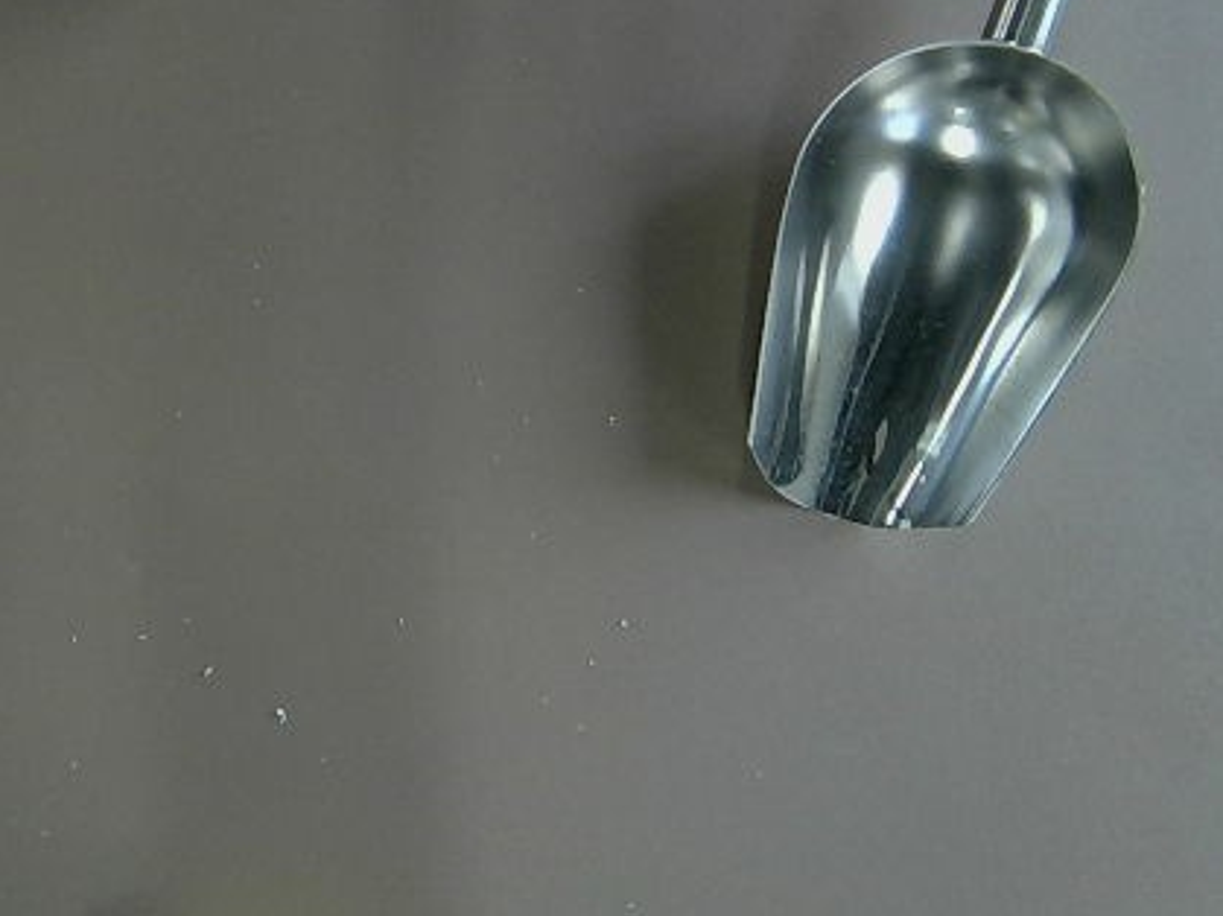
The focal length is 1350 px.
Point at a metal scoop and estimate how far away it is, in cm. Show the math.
Pixel: (961, 205)
Opposite edges: (876, 67), (1140, 199)
Apparent span = √((1140 − 876)² + (199 − 67)²) = 295 px
Real span ≈ 8.2 cm
Depth = focal length × real span / apparent span = 1350 × 8.2 / 295 = 37.5 cm
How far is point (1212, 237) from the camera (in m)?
0.417
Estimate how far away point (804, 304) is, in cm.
40.2
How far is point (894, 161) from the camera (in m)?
0.405
